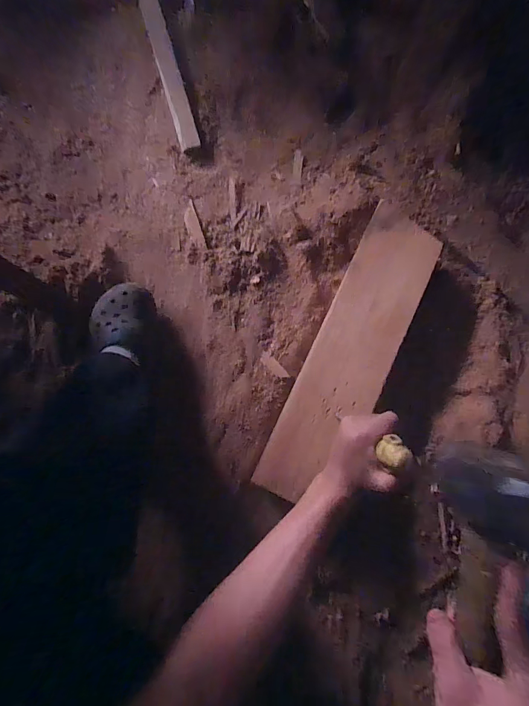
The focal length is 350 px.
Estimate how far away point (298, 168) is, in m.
0.674
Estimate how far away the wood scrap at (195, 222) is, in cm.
64.4
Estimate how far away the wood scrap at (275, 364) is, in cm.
58.0
